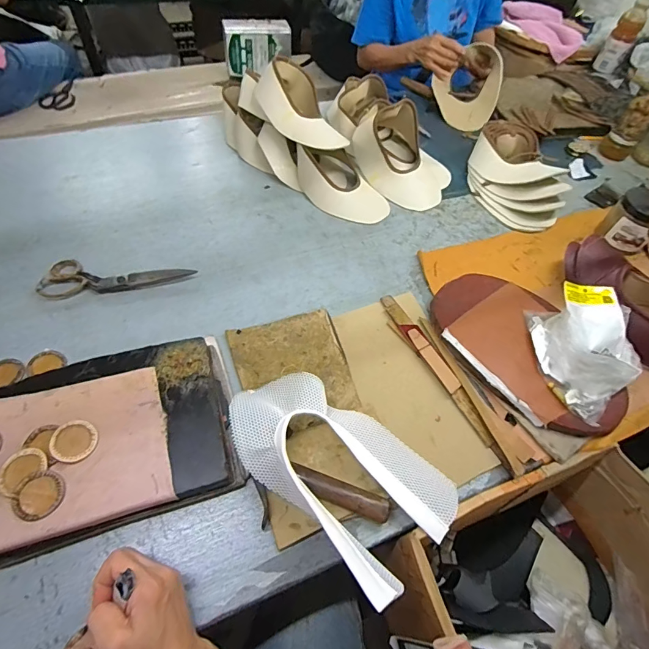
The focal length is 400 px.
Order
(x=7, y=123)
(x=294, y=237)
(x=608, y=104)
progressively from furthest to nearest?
1. (x=7, y=123)
2. (x=608, y=104)
3. (x=294, y=237)

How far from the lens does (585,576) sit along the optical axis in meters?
0.589

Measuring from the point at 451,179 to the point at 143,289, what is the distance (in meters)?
0.666

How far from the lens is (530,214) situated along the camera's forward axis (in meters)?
0.825

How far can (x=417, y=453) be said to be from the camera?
518 millimetres

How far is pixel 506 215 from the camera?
2.676 ft

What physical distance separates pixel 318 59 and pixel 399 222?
1106 millimetres

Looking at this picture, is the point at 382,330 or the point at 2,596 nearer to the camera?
the point at 2,596

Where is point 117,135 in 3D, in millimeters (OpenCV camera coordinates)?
(-443, -404, 851)

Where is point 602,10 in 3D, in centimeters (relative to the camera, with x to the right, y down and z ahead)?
(91.9, -103.5, 131.4)

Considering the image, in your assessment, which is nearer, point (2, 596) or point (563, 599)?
point (2, 596)

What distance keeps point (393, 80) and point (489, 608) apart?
4.232 ft

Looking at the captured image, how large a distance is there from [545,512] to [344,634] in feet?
1.336

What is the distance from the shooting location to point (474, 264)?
74.1 centimetres

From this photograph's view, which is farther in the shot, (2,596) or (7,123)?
(7,123)

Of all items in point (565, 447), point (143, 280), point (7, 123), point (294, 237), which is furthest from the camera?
point (7, 123)

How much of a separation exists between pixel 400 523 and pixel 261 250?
0.479m

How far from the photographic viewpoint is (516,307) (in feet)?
2.093

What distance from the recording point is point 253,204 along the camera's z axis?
2.527 feet

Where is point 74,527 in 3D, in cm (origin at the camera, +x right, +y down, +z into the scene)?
(-25.8, 20.9, 41.1)

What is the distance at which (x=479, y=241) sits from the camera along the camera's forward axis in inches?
30.36

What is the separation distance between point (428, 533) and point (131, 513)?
1.065 feet

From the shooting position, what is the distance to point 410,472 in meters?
0.484
